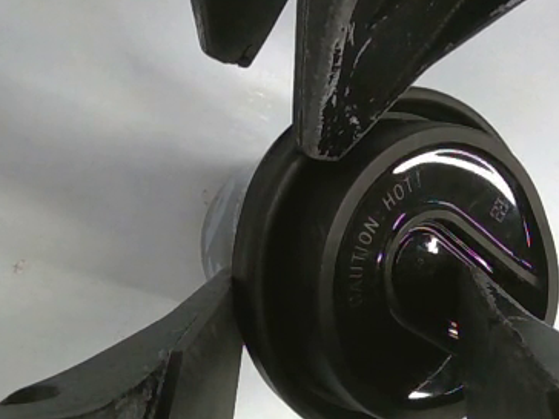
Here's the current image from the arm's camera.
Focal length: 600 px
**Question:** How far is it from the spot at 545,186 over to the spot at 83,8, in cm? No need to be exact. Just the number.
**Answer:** 22

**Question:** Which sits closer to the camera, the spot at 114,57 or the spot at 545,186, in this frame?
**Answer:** spot at 114,57

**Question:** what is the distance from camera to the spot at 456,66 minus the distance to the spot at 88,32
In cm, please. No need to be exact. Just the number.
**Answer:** 5

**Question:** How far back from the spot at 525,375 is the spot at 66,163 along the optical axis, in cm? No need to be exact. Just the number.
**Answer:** 13

